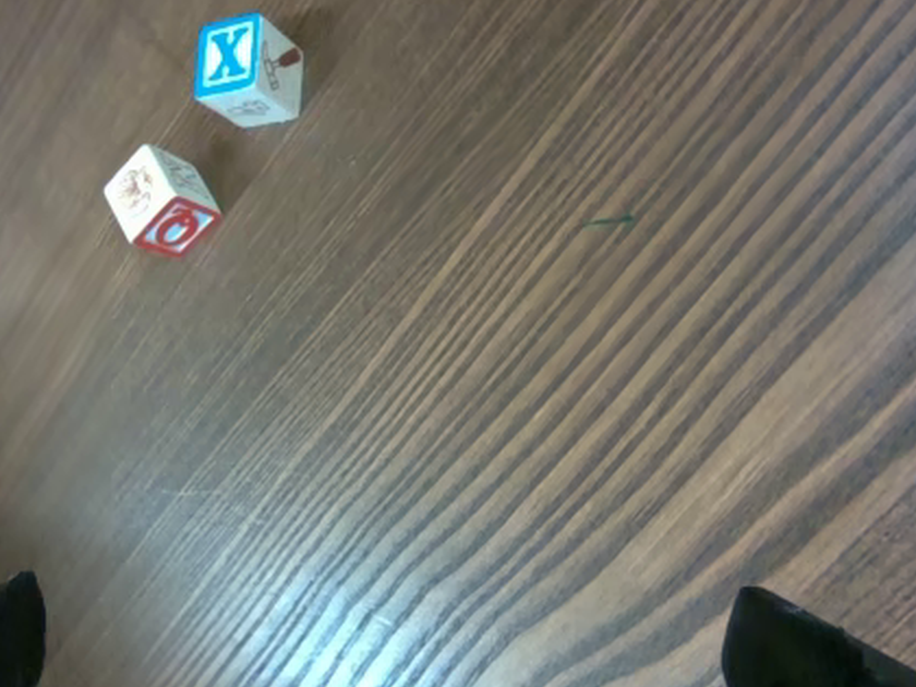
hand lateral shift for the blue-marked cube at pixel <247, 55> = 5.2 cm to the left.
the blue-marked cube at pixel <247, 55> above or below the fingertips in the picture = Above.
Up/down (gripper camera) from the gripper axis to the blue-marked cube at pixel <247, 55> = Up.
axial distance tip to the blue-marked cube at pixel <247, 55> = 21.3 cm.
